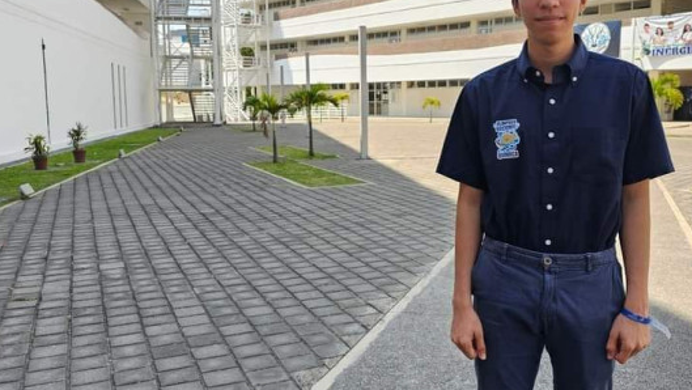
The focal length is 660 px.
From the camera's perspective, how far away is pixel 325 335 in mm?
4672

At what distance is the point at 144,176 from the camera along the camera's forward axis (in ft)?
49.5

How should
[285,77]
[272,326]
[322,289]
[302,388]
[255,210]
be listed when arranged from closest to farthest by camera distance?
[302,388], [272,326], [322,289], [255,210], [285,77]

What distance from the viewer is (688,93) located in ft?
124

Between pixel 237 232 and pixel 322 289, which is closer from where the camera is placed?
pixel 322 289

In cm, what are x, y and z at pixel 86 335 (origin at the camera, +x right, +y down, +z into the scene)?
(-183, 99, 485)

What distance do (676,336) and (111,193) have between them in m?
10.3

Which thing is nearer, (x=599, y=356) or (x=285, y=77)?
(x=599, y=356)

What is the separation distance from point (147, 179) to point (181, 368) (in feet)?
35.3

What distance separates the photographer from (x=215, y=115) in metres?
43.2

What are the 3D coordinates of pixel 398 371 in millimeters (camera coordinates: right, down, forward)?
(319, 1057, 3998)

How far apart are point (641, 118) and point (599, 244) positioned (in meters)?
0.40

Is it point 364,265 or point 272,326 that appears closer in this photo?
point 272,326

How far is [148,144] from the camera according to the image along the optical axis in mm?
25096

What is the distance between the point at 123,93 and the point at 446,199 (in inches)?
998

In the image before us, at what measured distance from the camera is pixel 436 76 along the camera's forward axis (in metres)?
48.1

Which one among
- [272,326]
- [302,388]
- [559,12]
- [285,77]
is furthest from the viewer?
[285,77]

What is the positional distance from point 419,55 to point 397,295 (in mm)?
45059

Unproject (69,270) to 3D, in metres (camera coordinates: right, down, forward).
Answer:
(-2.72, 0.74, 6.77)

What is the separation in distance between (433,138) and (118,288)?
73.1 feet

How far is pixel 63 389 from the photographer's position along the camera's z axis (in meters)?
3.94

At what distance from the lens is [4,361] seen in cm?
440

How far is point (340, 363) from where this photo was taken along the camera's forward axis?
13.6ft
